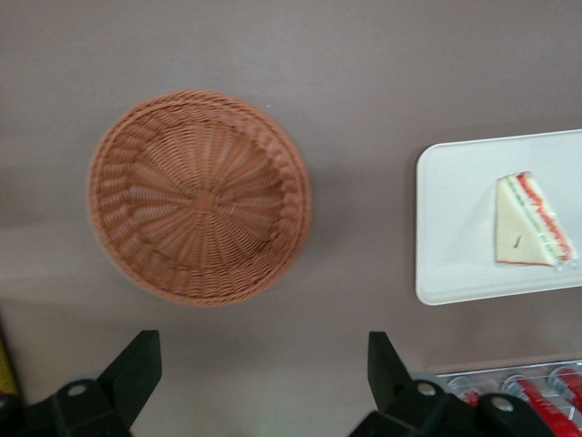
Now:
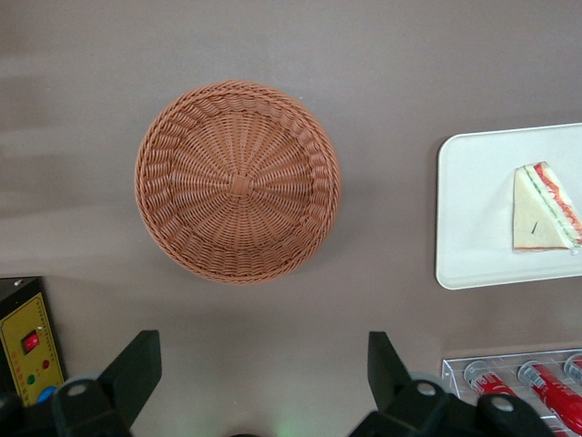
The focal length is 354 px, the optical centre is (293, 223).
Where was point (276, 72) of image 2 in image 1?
[241, 78]
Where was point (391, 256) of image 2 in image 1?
[369, 271]
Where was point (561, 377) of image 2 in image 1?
[546, 392]
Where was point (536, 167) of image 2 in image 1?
[519, 177]
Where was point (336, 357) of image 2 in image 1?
[313, 376]
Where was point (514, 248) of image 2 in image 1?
[496, 261]
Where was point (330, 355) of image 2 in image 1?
[307, 374]
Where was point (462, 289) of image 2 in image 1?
[443, 305]
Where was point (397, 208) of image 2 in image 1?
[374, 222]
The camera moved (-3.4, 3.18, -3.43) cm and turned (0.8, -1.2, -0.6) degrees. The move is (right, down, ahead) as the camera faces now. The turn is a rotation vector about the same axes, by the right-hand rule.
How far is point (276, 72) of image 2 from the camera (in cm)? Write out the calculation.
Match in image 1: (241, 78)
Lens distortion: small
Corrected for the turn = (241, 78) rotated by (-0.8, 1.2, 0.6) degrees = (250, 84)
Disparity in x = 250 − 276 = -26 px
Pixels from centre = 250 − 293 = -43 px
Depth = (focal length × move right − pixels from centre × move ahead) / disparity = (354 × (-3.4) − (-43) × (-3.43)) / (-26) = (-1203.6 − 147.49) / (-26) = -1351.09 / (-26) = 52.0 cm
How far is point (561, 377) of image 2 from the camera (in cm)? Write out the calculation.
Match in image 1: (546, 392)
Lens distortion: small
Corrected for the turn = (546, 392) rotated by (-0.8, 1.2, 0.6) degrees = (557, 404)
Disparity in y = 404 − 377 = 27 px
Pixels from centre = 404 − 223 = 181 px
Depth = (focal length × move down − pixels from centre × move ahead) / disparity = (354 × 3.18 − 181 × (-3.43)) / 27 = (1125.72 − (-620.83)) / 27 = 1746.55 / 27 = 64.7 cm
